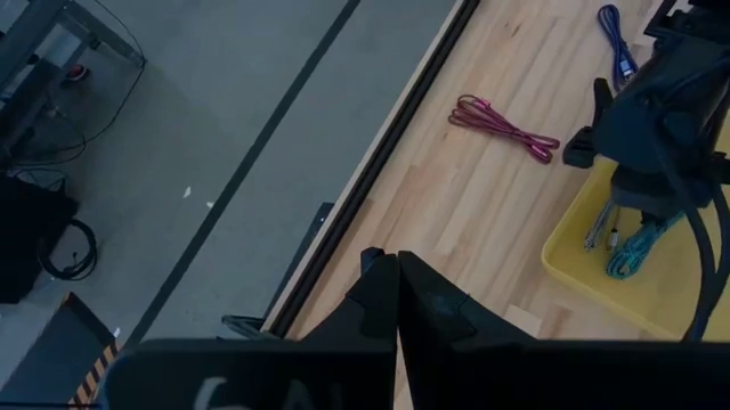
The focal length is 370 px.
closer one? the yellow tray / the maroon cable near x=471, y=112 yellow tray
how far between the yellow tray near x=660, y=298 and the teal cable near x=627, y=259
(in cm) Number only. 5.5
